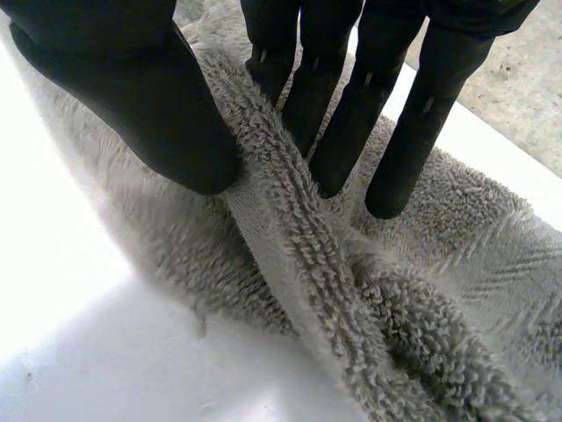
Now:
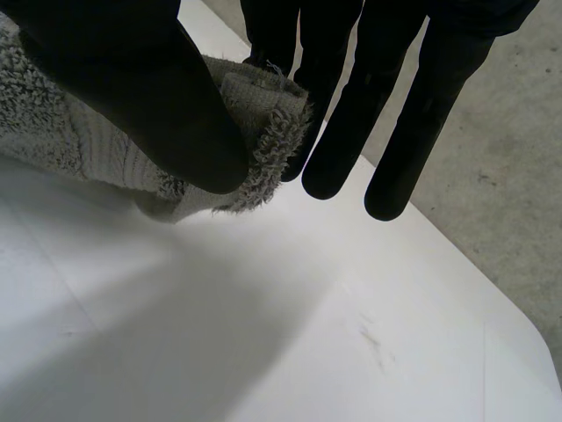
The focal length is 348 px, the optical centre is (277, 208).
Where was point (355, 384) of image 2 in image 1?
out of view
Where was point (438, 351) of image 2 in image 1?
out of view
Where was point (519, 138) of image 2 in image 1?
out of view
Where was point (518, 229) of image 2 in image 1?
out of view
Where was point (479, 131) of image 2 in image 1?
out of view
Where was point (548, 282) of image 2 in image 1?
out of view
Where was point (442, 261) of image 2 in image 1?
out of view
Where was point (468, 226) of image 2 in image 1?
out of view
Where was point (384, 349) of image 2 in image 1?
out of view
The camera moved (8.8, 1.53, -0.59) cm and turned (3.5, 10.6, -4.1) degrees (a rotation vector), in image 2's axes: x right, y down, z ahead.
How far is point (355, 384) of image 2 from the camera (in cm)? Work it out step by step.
In image 1: out of view, so can't triangulate
Estimated depth ~ 21.9 cm
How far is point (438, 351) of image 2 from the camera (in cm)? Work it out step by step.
In image 1: out of view, so can't triangulate
Estimated depth ~ 30.7 cm
